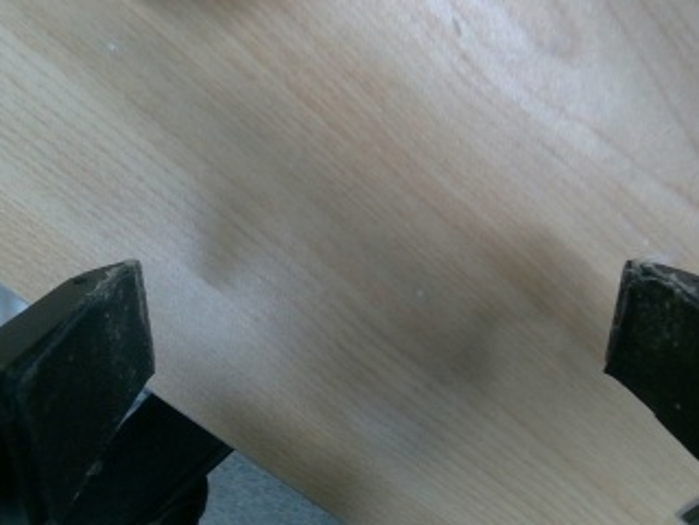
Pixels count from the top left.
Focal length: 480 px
**Tell me how far into the scene the spot at <350, 265> sits, measured from the camera. In centimeters, please.**
11.3 centimetres

**need distance the spot at <534, 421> to the spot at <350, 265>
In centimeters, please.**
6.4 centimetres

**Distance between the spot at <38, 55> and the spot at <64, 204> please
In centimeters, please.**
3.2 centimetres

**Estimate the camera's range to the spot at <243, 90>. In centimeters, please.**
10.2 centimetres

